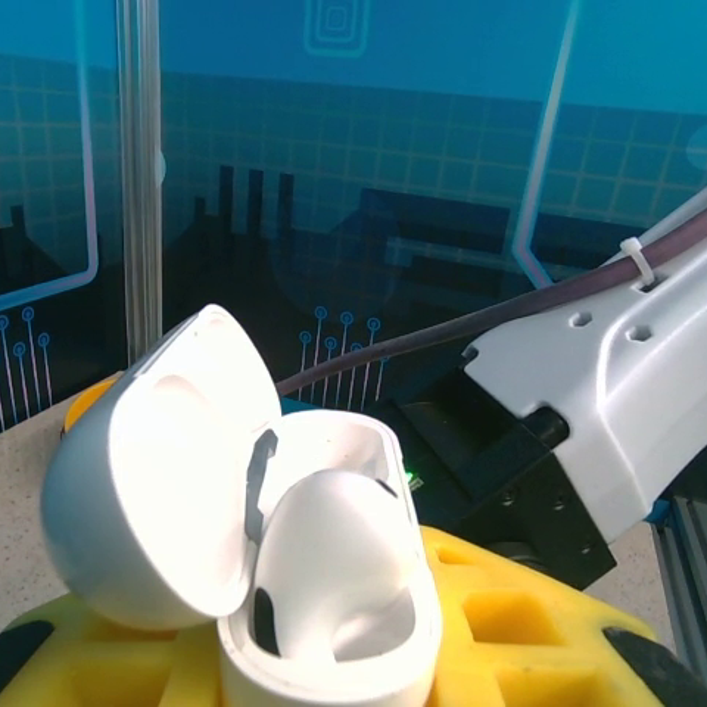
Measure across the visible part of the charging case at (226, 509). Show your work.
Actual span ≈ 4.1 cm
Edges: (90, 411), (437, 660)
Span in the image = √((437 - 90)² + (660 - 411)²) = 427 px
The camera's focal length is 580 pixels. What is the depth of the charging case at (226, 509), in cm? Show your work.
Depth = focal length · actual span / span in the image = 580 · 4.1 / 427 = 5.6 cm
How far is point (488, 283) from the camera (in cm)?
66.3
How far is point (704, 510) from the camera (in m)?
0.633
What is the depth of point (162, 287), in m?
0.837
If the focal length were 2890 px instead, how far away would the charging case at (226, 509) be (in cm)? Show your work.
Depth = focal length · actual span / span in the image = 2890 · 4.1 / 427 = 27.7 cm
